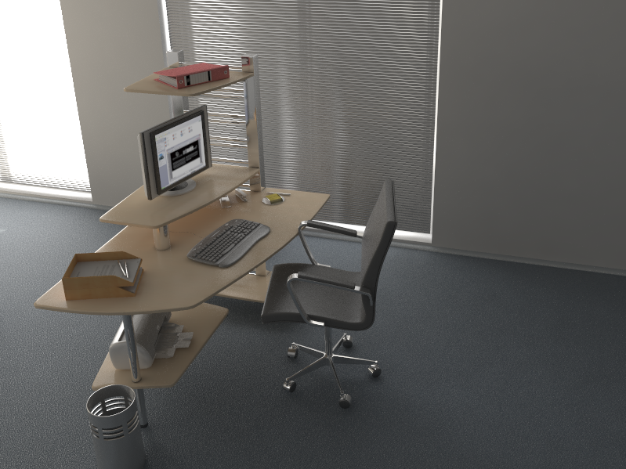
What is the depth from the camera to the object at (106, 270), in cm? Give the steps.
Opposite edges: (65, 272), (138, 268)
True span across the view ≈ 34.2 cm
Span in pixels = √((138 − 65)² + (272 − 268)²) = 73 px
Focal length ≈ 690 px
Depth = focal length × true span / span in pixels = 690 × 34.2 / 73 = 323.3 cm
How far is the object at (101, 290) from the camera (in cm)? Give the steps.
Opposite edges: (64, 294), (143, 274)
True span across the view ≈ 37.7 cm
Span in pixels = √((143 − 64)² + (294 − 274)²) = 81 px
Depth = focal length × true span / span in pixels = 690 × 37.7 / 81 = 321.1 cm
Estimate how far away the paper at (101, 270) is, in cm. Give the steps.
Opposite edges: (72, 270), (137, 270)
True span across the view ≈ 30.0 cm
Span in pixels = 137 − 72 = 65 px
Depth = focal length × true span / span in pixels = 690 × 30.0 / 65 = 318.5 cm
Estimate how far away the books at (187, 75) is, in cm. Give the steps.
Opposite edges: (158, 80), (229, 67)
True span across the view ≈ 39.3 cm
Span in pixels = √((229 − 158)² + (80 − 67)²) = 72 px
Depth = focal length × true span / span in pixels = 690 × 39.3 / 72 = 376.6 cm
